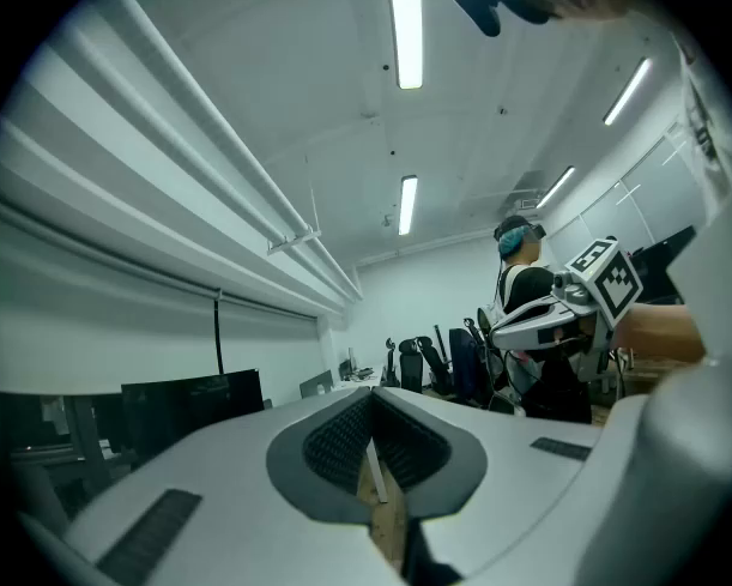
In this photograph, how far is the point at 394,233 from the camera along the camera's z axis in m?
3.627

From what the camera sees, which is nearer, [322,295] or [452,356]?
[452,356]

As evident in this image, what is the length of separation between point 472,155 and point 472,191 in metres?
0.879

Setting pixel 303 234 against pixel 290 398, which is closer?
pixel 303 234

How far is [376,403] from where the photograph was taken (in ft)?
0.313

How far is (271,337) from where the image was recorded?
1625 mm

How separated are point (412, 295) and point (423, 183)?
200.5 cm

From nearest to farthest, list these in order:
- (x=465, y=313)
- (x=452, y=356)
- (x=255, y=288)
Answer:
(x=255, y=288), (x=452, y=356), (x=465, y=313)

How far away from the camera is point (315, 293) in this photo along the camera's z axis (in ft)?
7.626

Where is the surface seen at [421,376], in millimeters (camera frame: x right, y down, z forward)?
(558, 851, 1690)

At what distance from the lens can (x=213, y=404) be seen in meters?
0.504

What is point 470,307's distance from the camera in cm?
321.3

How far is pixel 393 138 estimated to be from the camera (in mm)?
1772

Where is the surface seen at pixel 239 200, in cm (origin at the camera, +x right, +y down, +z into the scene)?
(-66.3, -48.6, 77.9)

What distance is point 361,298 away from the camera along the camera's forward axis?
3152mm

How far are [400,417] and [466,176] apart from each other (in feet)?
11.689

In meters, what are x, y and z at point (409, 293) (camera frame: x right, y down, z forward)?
(0.849, -0.001, 3.502)

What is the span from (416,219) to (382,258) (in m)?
1.030

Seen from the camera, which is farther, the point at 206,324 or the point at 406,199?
the point at 406,199

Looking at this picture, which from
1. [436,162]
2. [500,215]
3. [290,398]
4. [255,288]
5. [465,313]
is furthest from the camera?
[500,215]

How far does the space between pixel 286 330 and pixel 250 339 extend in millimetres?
583

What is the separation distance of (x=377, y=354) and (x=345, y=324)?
860 mm

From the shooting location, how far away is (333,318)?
3.107m
